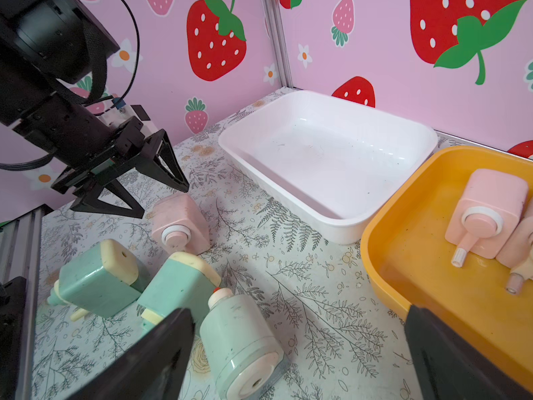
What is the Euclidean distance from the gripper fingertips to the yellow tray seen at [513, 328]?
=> 11 inches
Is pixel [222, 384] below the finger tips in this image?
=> yes
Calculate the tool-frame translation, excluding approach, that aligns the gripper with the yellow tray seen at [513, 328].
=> 9 inches to the right and 5 inches down
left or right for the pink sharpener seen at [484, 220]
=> right
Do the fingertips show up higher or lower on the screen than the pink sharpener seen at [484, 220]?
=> lower
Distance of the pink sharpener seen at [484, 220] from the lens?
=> 9 inches
